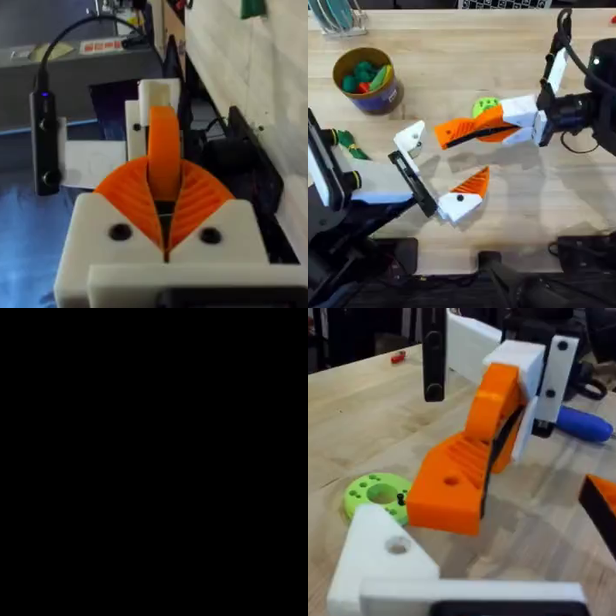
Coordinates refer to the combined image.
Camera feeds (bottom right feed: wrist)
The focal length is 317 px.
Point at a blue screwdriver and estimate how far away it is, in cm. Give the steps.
Location: (583, 422)
Opposite edges: (585, 441), (593, 414)
Size in pixels = sqrt((593 - 585)^2 + (441 - 414)^2) = 28 px
Actual size: about 5.1 cm
Depth = focal length * actual size / size in pixels = 317 * 5.1 / 28 = 57.7 cm
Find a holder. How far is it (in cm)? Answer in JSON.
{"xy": [360, 495], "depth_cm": 38.2}
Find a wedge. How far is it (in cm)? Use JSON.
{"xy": [452, 482], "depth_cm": 17.2}
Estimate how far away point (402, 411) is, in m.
0.611
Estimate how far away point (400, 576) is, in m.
0.096
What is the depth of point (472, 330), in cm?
30.7
